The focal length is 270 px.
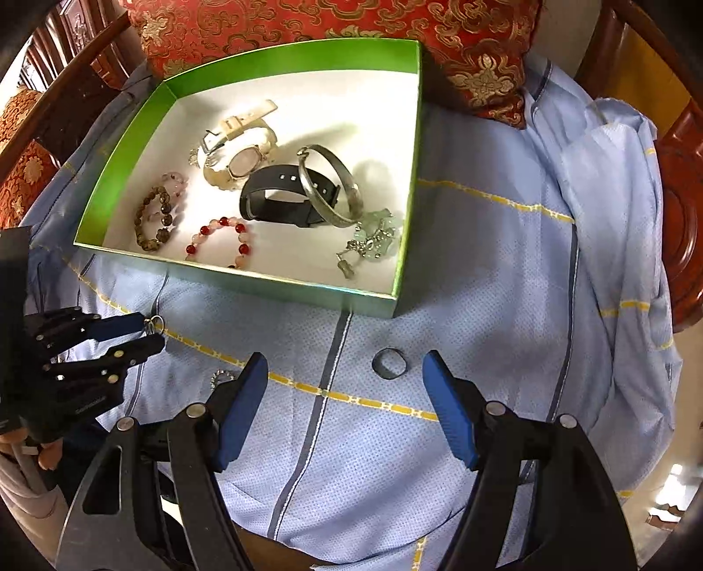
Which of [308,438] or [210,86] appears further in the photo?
[210,86]

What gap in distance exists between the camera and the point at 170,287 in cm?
18.2

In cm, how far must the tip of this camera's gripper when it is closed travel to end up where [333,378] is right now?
2.9

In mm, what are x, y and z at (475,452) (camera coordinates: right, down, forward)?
(37, 49, 62)

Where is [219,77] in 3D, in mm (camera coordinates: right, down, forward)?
(-120, -197, 176)

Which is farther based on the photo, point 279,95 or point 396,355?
point 279,95

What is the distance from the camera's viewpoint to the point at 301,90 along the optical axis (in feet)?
0.63

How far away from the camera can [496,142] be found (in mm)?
173

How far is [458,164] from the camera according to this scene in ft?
0.56

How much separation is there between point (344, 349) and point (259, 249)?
88 mm

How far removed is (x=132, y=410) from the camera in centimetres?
15.5

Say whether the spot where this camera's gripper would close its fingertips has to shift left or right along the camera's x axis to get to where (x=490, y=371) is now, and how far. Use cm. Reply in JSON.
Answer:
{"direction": "right", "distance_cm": 8.2}

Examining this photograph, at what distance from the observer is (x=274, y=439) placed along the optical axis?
0.14 metres

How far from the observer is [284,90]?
0.19 meters

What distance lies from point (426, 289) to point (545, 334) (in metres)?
0.08

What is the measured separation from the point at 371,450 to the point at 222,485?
111 millimetres

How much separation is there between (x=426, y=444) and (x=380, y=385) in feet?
0.15

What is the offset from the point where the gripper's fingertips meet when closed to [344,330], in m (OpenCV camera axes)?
(-0.003, -0.011, 0.028)

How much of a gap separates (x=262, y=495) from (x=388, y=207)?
20.8cm

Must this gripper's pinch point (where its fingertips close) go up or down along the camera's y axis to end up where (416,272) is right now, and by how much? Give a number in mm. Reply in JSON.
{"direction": "up", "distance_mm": 45}

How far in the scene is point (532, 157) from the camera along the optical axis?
16.2 cm

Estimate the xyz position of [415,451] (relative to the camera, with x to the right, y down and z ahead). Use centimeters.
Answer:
(3.9, 9.4, 12.9)

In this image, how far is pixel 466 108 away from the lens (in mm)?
174

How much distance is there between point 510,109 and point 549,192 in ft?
0.28

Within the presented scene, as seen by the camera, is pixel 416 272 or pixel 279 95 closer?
pixel 416 272
